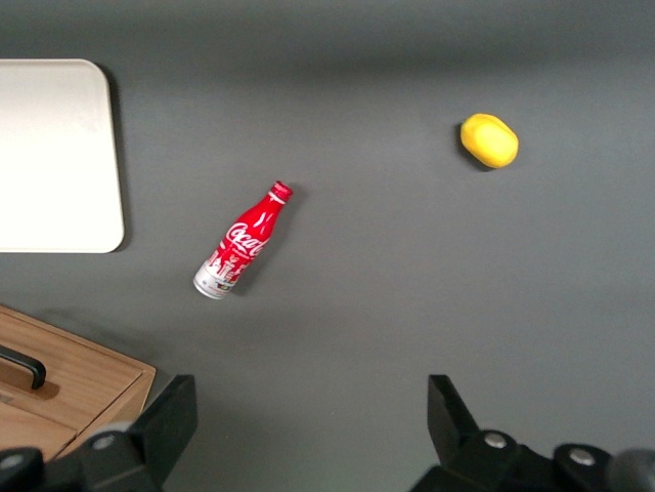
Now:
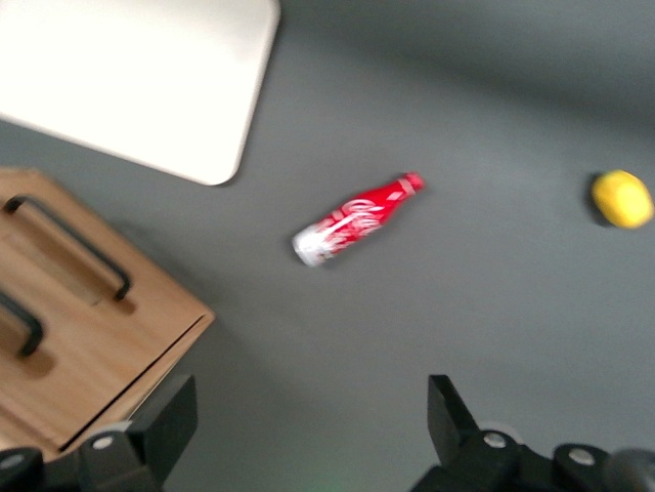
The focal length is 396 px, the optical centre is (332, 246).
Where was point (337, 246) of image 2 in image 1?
[230, 274]
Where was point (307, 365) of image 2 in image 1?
[256, 390]
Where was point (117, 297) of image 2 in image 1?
[34, 386]
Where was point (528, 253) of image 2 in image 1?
[424, 220]
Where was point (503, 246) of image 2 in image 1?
[396, 221]
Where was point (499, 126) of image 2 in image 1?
[349, 110]
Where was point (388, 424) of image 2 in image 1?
[353, 425]
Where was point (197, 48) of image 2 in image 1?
[51, 134]
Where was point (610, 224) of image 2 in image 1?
[488, 168]
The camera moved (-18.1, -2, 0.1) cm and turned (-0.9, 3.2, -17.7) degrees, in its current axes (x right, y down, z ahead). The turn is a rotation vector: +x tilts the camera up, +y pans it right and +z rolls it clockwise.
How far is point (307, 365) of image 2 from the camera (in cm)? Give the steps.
Same point in image 1: (256, 390)
Lens distortion: small
Corrected for the turn = (256, 390) rotated by (0.9, -3.2, 17.7) degrees = (194, 352)
Shift in x = 194 - 307 = -113 px
Pixels from centre = 194 - 332 = -138 px
Depth = (focal length × move right - pixels from centre × move ahead) / shift = (396 × (-18.1) - (-138) × 0.1) / (-113) = (-7167.6 - (-13.8)) / (-113) = -7153.8 / (-113) = 63.3 cm
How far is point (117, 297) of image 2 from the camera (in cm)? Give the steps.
Same point in image 1: (34, 386)
Lens distortion: small
Corrected for the turn = (34, 386) rotated by (0.9, -3.2, 17.7) degrees = (-30, 281)
Shift in x = -30 - 117 = -147 px
Pixels from centre = -30 - 332 = -362 px
Depth = (focal length × move right - pixels from centre × move ahead) / shift = (396 × (-18.1) - (-362) × 0.1) / (-147) = (-7167.6 - (-36.2)) / (-147) = -7131.4 / (-147) = 48.5 cm
